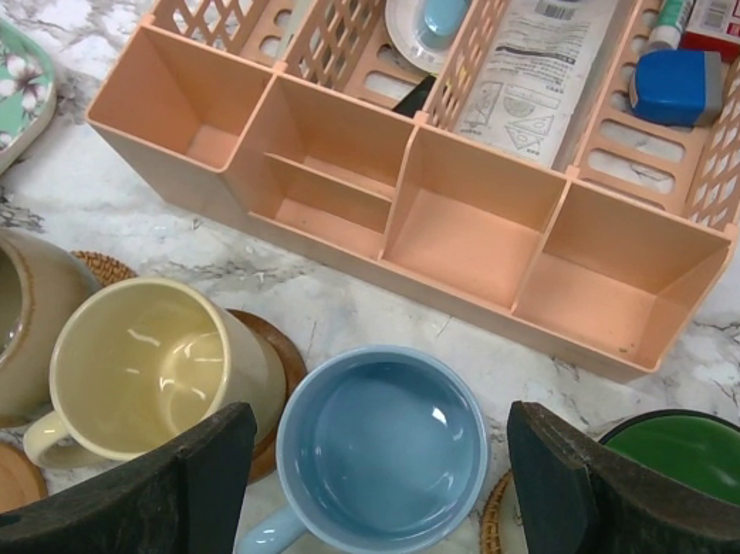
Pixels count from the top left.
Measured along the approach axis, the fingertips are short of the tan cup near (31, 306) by 98 millimetres.
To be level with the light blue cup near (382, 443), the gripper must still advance 79 millimetres.
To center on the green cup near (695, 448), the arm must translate right.
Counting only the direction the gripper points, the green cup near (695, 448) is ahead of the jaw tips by 38 millimetres.
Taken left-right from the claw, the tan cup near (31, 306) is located 165 millimetres to the left.
